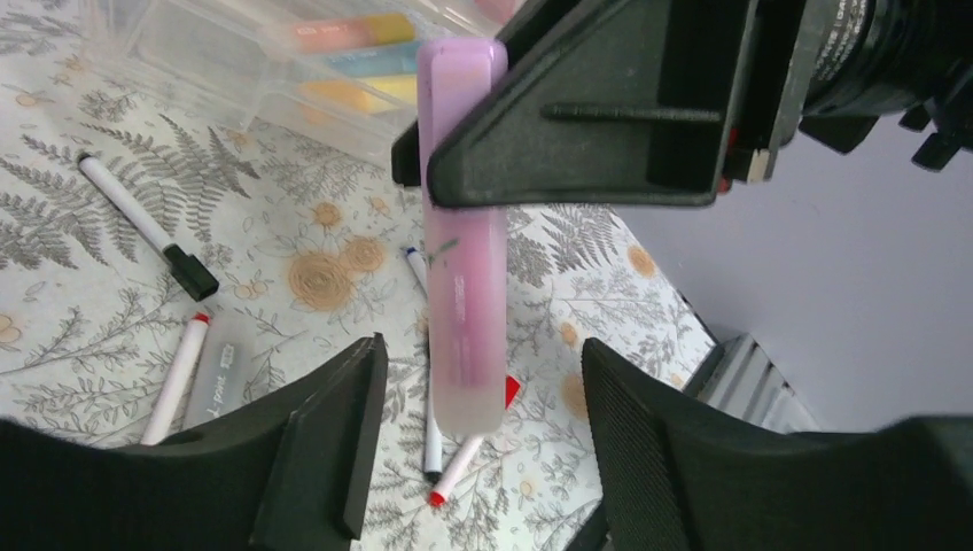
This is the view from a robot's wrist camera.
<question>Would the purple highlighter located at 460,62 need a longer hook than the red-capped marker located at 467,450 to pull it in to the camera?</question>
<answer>no</answer>
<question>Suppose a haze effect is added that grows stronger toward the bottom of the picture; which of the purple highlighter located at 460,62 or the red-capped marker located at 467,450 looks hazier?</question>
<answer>the red-capped marker</answer>
